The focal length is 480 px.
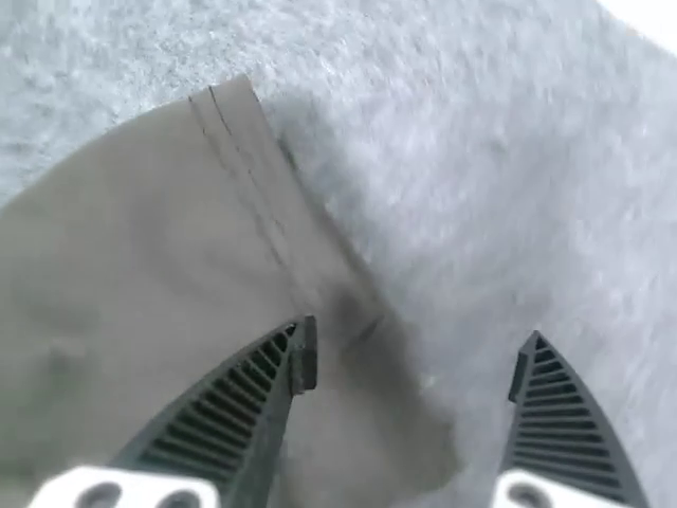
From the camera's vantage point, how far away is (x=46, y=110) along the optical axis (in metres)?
0.172

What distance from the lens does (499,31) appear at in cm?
21.1

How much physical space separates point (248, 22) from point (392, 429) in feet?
0.563

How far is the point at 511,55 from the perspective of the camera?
21.1cm

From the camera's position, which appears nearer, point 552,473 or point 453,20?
point 552,473

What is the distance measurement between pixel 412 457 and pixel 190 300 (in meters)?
0.109

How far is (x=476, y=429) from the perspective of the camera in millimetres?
197

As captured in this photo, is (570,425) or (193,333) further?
(193,333)

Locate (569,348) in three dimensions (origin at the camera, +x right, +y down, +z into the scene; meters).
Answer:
(0.095, 0.041, 0.206)

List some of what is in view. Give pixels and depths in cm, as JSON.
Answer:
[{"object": "olive shirt", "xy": [128, 307], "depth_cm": 14.7}]

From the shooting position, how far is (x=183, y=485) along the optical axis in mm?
73

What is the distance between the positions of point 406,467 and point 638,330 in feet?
0.394

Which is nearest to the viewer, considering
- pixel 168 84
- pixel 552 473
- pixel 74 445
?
pixel 552 473

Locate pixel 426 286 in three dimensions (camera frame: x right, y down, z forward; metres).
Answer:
(0.032, 0.013, 0.197)

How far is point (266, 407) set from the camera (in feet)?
0.312

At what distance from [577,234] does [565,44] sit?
3.40 inches

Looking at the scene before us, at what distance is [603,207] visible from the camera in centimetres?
21.5

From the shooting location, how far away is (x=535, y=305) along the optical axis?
205mm
